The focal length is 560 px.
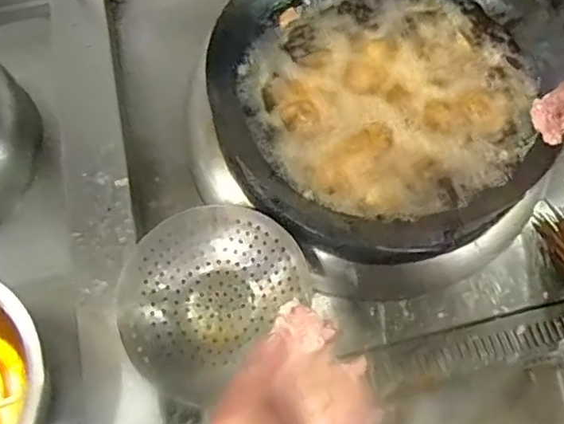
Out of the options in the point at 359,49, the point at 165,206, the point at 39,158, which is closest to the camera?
the point at 359,49

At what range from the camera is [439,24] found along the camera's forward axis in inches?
29.79

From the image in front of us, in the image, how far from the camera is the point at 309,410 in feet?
1.371

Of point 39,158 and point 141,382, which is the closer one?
point 141,382

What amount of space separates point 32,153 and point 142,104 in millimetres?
202

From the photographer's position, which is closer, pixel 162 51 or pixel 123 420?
pixel 123 420

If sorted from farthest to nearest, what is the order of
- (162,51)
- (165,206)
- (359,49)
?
(162,51), (165,206), (359,49)

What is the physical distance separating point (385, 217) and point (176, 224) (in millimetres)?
281

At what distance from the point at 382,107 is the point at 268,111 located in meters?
0.143

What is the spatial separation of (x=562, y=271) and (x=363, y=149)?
366mm

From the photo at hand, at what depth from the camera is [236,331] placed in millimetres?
755

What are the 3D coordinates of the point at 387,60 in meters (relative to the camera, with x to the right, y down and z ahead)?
(0.138, -0.200, 0.733)

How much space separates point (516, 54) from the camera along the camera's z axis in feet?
2.424

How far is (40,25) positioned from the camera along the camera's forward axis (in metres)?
1.062

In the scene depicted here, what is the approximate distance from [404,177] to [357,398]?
1.007 ft

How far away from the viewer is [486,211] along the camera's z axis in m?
0.662

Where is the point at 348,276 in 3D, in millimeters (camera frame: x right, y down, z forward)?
(87, 84, 753)

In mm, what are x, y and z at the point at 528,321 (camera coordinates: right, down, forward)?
(340, 150, 788)

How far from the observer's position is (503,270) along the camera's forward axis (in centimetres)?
81.3

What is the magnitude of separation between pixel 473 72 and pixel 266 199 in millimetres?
317

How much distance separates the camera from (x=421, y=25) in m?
0.755

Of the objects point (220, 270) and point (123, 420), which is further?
point (220, 270)

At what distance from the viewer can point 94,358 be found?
712 mm
